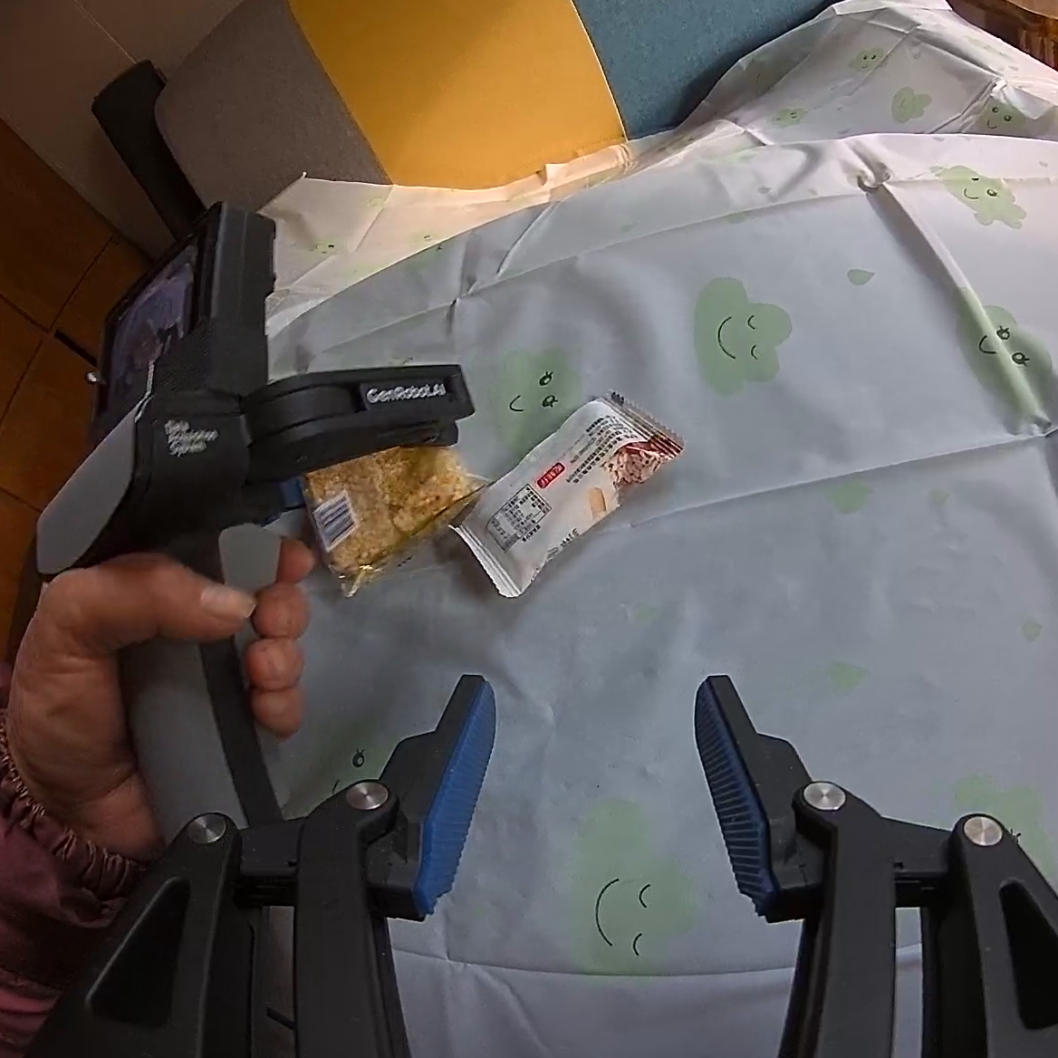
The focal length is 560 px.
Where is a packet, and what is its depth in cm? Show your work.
Pixel: (608, 449)
Edges: (480, 561), (647, 414)
Span in the image = sqrt((647 - 480)^2 + (561 - 414)^2) = 222 px
Real span ≈ 9.1 cm
Depth = focal length * real span / span in the image = 560 * 9.1 / 222 = 23.0 cm
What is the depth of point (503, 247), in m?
0.312
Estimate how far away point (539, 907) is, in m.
0.165
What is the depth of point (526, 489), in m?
0.214
